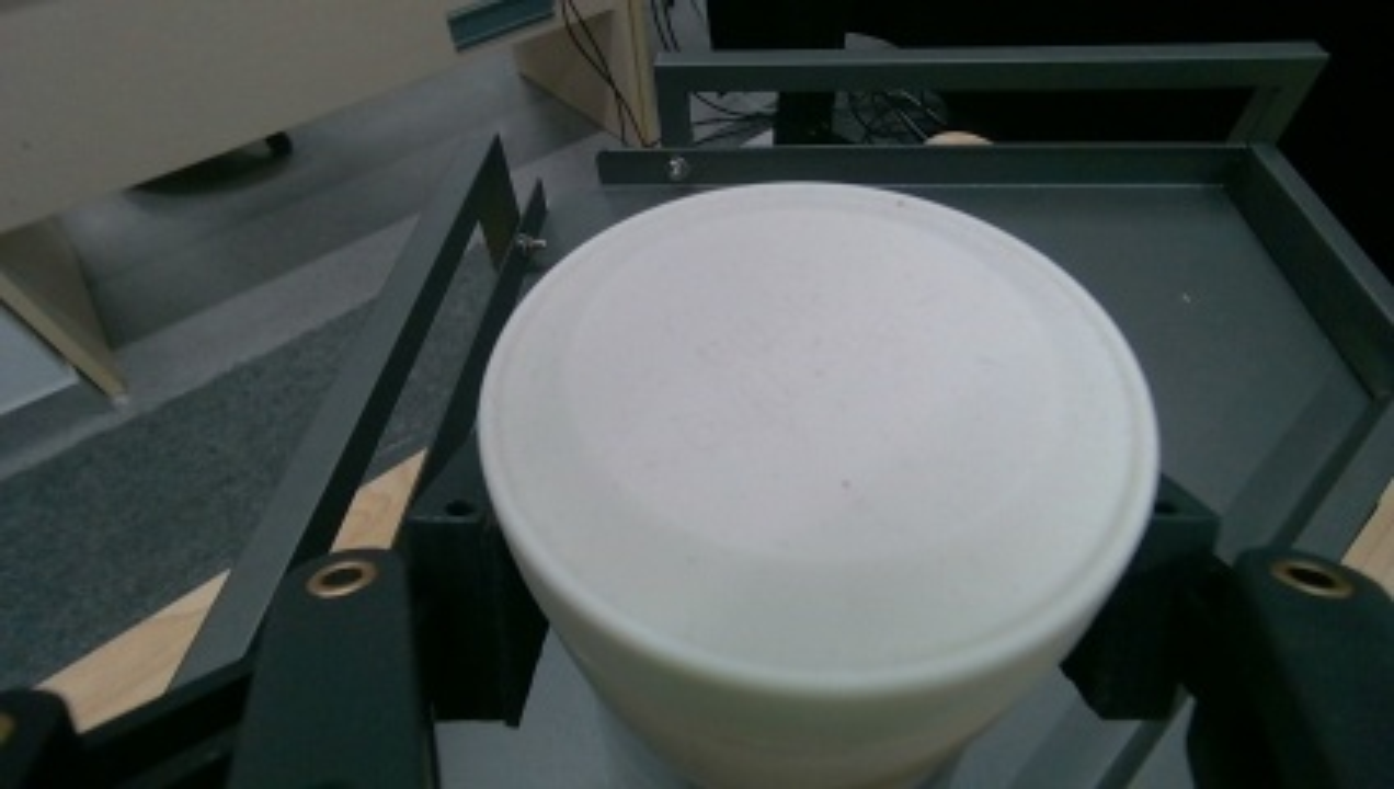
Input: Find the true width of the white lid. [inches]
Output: 2.4
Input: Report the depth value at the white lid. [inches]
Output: 2.5
